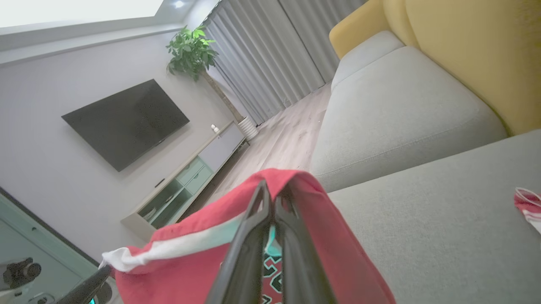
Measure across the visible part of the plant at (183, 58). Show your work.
Real size ≈ 78.6 cm
Endpoints: (169, 71), (207, 39)
Size in the image = √((207 - 169)² + (71 - 39)²) = 50 px
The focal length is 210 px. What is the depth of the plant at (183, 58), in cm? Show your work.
Depth = focal length · real size / size in the image = 210 · 78.6 / 50 = 330.1 cm
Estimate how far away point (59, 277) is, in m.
1.892
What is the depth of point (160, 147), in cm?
267.1
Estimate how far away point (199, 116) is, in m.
3.289
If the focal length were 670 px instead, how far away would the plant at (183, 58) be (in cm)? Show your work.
Depth = focal length · real size / size in the image = 670 · 78.6 / 50 = 1053.2 cm
